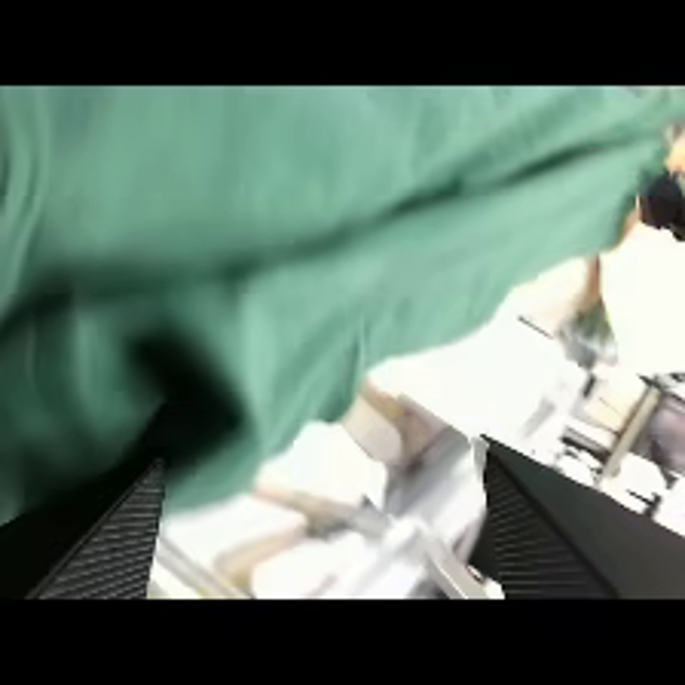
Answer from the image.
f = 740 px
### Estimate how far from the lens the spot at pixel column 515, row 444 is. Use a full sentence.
The spot at pixel column 515, row 444 lies at roughly 88.5cm from the camera.

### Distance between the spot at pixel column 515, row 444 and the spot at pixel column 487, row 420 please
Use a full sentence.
The spot at pixel column 515, row 444 and the spot at pixel column 487, row 420 sit about 17.2cm from each other.

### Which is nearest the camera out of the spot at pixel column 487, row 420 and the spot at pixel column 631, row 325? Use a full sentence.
Comparing how far the spot at pixel column 487, row 420 and the spot at pixel column 631, row 325 are from the camera, the nearer is the spot at pixel column 487, row 420.

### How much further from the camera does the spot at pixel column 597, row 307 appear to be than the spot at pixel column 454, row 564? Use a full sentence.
From the camera, the spot at pixel column 597, row 307 is more distant than the spot at pixel column 454, row 564 by 17.6cm.

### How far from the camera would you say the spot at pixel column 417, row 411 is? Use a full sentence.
The camera is separated from the spot at pixel column 417, row 411 by 54.5cm.

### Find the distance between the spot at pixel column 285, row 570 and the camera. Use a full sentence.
Seen from the camera, the spot at pixel column 285, row 570 lies at a depth of 47.6cm.

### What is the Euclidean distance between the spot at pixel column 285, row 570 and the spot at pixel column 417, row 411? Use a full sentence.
The estimated distance from the spot at pixel column 417, row 411 to the spot at pixel column 285, row 570 is 15.3cm.

